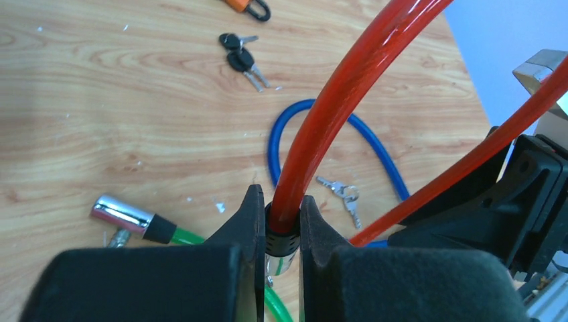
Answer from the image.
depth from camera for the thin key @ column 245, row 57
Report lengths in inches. 12.6
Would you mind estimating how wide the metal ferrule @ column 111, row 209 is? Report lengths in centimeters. 1.6
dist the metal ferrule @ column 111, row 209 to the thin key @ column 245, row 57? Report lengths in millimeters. 206
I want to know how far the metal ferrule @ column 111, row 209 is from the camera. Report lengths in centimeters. 20.5
